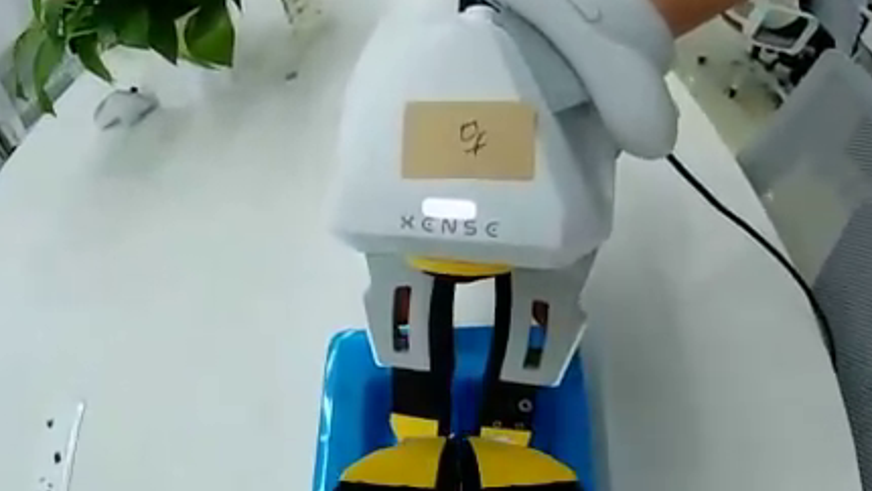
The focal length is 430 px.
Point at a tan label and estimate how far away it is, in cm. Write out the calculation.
Pixel: (453, 141)
Edges: (404, 141), (534, 141)
Apparent span = 534 - 404 = 130 px
Real span: about 2.5 cm
Depth = focal length * real span / apparent span = 430 * 2.5 / 130 = 8.3 cm
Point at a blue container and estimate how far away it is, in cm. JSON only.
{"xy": [357, 384], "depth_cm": 22.0}
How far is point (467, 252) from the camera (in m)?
0.086
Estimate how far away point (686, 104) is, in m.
0.416
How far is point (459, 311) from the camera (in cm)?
27.3
